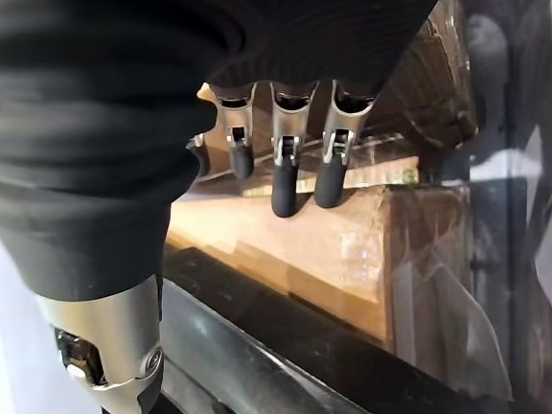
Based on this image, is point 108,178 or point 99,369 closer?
point 108,178

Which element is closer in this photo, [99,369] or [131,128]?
[131,128]

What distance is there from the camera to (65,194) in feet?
0.206

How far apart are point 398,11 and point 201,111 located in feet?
0.168

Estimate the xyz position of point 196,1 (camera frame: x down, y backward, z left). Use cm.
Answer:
(-3.7, -5.6, 1.4)

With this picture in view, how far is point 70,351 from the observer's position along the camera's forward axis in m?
0.088

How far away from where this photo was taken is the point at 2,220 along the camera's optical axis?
0.062 m

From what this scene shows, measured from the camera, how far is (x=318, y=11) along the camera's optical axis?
0.228 feet

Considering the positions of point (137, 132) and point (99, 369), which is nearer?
point (137, 132)

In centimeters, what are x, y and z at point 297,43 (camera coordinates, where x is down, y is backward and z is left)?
(-4.3, -8.1, -0.6)

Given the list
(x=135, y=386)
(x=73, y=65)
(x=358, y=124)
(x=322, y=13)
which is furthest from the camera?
(x=358, y=124)

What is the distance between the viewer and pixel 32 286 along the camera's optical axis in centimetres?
7.5

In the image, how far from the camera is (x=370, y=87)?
11.1 cm

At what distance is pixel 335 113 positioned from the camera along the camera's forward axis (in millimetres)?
133

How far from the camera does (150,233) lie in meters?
0.078

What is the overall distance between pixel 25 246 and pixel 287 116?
0.108 meters

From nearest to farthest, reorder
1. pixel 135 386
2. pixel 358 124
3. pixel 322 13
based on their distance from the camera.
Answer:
pixel 322 13 → pixel 135 386 → pixel 358 124

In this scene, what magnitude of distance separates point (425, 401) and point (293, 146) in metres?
0.124

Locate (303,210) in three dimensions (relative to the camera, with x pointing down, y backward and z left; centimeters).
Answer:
(0.2, -19.2, -1.7)

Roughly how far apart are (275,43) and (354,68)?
3.0cm

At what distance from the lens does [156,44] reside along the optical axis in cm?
5.6

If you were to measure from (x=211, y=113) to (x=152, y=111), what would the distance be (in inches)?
0.80
